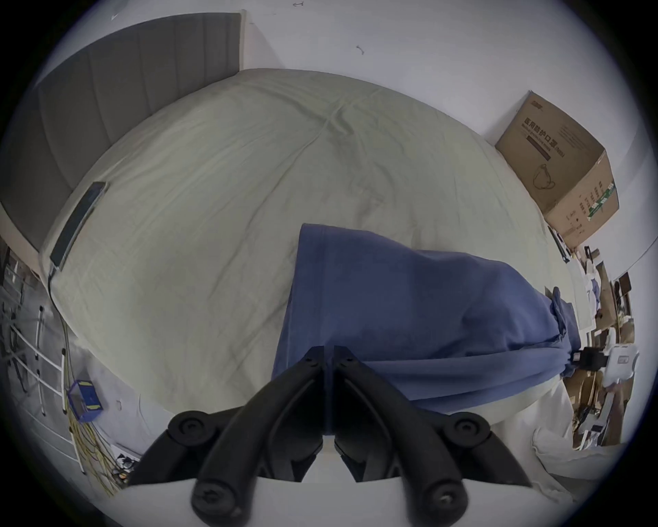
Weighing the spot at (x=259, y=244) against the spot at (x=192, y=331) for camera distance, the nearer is the spot at (x=192, y=331).
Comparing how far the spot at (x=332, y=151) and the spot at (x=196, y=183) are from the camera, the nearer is the spot at (x=196, y=183).
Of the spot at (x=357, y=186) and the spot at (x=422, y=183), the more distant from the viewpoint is the spot at (x=422, y=183).
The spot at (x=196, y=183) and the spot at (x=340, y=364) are 239 mm apart.
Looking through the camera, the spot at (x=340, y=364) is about 84 mm away.
